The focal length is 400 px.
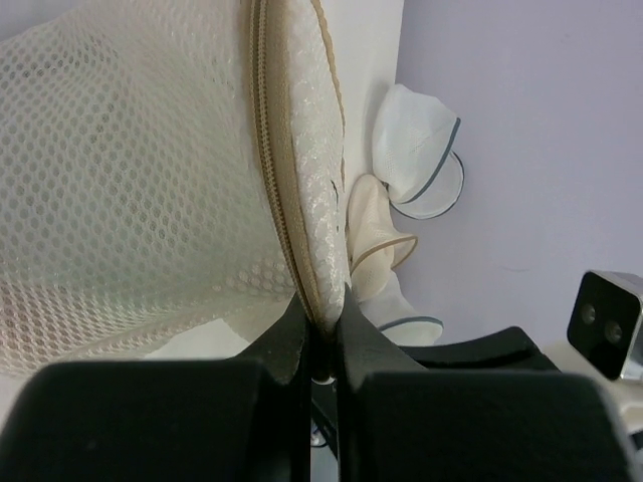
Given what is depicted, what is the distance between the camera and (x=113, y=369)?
34mm

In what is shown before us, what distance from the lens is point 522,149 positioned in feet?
2.244

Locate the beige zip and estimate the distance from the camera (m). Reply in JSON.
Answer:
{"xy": [276, 181], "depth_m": 0.106}

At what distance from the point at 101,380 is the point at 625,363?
7.79 inches

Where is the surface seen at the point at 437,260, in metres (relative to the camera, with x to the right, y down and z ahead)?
(0.209, 0.034, 0.745)

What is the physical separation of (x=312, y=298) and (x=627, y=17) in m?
0.796

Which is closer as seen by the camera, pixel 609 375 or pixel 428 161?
pixel 609 375

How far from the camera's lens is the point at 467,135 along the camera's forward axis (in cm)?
72.5

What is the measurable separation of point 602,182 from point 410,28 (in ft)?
1.491

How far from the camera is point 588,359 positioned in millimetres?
184

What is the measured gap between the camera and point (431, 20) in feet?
2.487

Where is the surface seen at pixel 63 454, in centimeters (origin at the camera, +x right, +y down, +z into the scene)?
(-2.0, 1.6, 3.0)

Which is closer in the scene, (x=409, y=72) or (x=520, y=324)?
(x=520, y=324)

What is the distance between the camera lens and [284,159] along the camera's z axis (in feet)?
0.342

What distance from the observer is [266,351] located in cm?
8.5

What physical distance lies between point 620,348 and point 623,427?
0.171 meters

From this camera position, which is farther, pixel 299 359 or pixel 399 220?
pixel 399 220

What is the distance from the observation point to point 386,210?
0.672m
